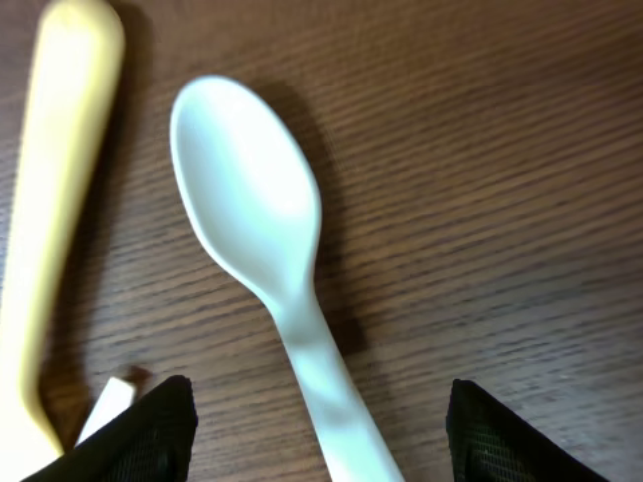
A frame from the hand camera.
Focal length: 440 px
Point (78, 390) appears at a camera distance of 12.5 centimetres.
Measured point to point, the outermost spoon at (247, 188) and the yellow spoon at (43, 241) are 5.5 centimetres apart.
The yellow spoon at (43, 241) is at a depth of 11.2 centimetres.
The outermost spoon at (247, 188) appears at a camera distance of 11.3 centimetres.
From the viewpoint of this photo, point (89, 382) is 12.5 centimetres away.
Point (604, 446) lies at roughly 12.7 centimetres from the camera.
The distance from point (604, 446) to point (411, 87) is 11.8 centimetres.
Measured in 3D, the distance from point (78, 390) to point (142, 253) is 4.5 centimetres.
